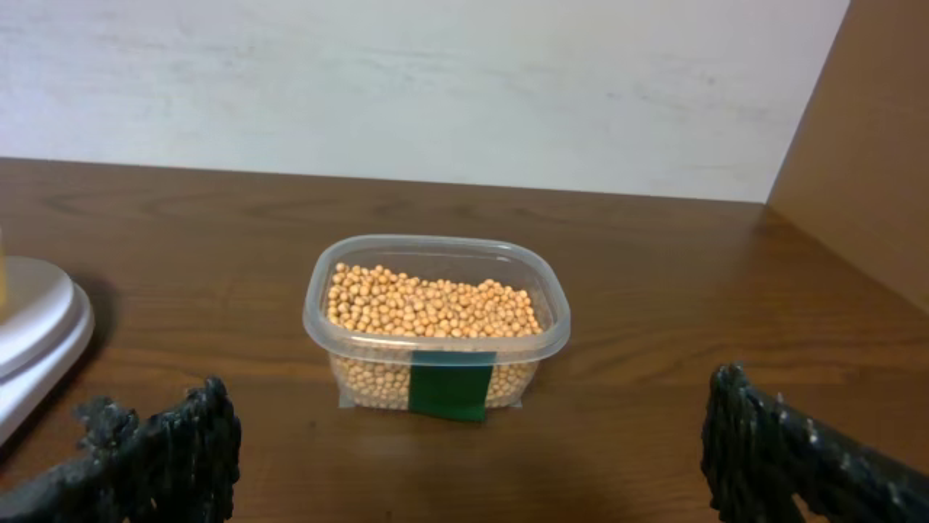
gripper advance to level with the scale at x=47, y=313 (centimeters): 17.6
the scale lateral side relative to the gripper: left
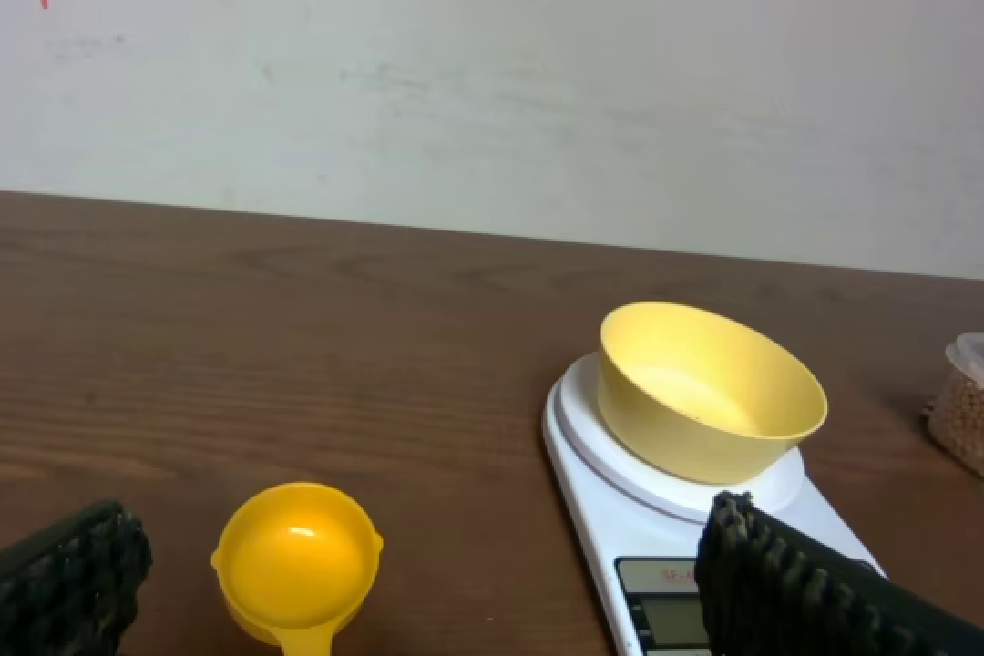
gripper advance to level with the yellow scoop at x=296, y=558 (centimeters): 11.8
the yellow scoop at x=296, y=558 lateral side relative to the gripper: left
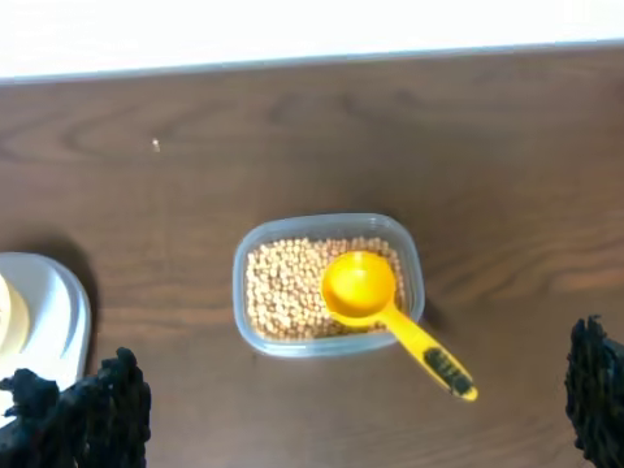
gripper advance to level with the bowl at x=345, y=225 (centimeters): 28.2
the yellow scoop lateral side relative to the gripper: right
